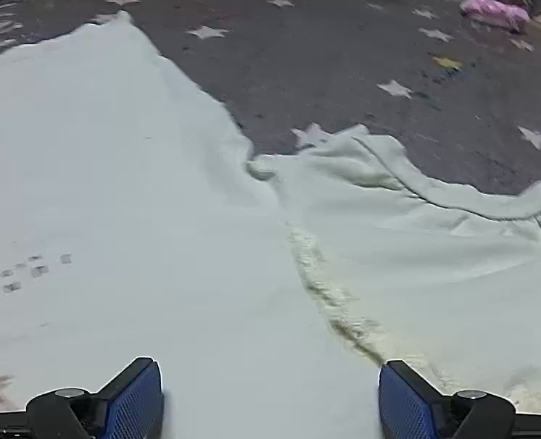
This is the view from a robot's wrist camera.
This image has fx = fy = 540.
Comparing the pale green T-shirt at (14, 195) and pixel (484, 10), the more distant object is pixel (484, 10).
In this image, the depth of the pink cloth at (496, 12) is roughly 45.7 centimeters.
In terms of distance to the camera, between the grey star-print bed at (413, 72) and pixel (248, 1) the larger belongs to pixel (248, 1).
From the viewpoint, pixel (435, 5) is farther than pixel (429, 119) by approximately 18.3 centimeters.
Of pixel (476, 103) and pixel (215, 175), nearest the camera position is pixel (215, 175).
